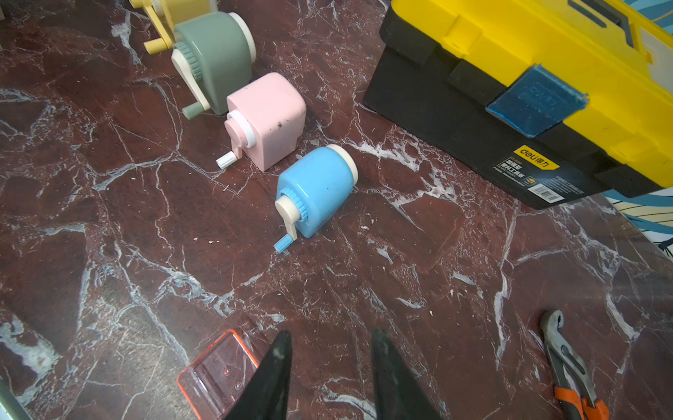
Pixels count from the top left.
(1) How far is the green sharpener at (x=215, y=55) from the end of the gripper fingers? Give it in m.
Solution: 0.266 meters.
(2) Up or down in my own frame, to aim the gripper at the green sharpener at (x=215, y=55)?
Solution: Up.
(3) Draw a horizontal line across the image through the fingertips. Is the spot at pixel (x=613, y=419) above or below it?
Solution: Below.
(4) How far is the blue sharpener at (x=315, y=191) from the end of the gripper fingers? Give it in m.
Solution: 0.130 meters.
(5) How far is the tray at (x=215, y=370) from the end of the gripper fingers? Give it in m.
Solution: 0.185 meters.
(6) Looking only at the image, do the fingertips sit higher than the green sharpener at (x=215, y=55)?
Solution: No.
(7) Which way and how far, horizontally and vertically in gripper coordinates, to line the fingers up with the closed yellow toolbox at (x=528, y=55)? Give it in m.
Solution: Right 0.185 meters, up 0.108 meters.
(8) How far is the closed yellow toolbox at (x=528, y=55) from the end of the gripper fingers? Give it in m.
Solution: 0.293 meters.
